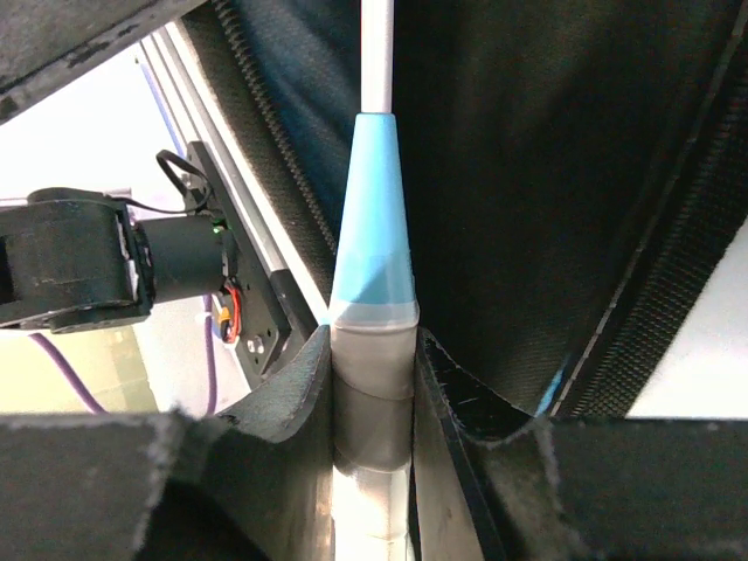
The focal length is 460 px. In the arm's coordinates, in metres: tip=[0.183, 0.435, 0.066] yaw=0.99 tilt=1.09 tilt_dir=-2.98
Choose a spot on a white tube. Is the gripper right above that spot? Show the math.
White tube: pixel (372, 98)
Spot straight below the gripper: (461, 315)
Error right in the picture ≈ 0.023 m (measured in the arm's xy plane; from this camera angle, the point appears left of the landing spot)
Error up in the picture ≈ 0.067 m
Picture right, in the arm's axes = (cos(yaw), sin(yaw)) = (cos(0.99), sin(0.99)) = (0.549, 0.836)
Picture up, in the arm's axes = (-sin(yaw), cos(yaw)) = (-0.836, 0.549)
Move = error right · picture right + error up · picture up = 0.023 · (0.549, 0.836) + 0.067 · (-0.836, 0.549) = (-0.043, 0.056) m
Target = tip + move = (0.183, 0.435) + (-0.043, 0.056) = (0.140, 0.491) m
Length of the move = √((-0.043)² + 0.056²) = 0.071 m
Lined up (within 0.02 m)? 0.071 ≥ 0.02, so no
